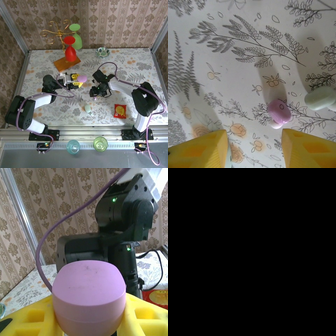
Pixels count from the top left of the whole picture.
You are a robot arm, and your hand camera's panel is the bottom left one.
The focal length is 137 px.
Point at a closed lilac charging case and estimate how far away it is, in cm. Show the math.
Pixel: (89, 296)
Opposite edges: (53, 298), (125, 298)
Size in the image = 125 − 53 = 72 px
Real size ≈ 3.5 cm
Depth = focal length × real size ÷ size in the image = 137 × 3.5 ÷ 72 = 6.7 cm
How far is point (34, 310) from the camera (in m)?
0.069
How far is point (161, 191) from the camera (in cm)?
20.6
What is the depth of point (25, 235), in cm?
80.7
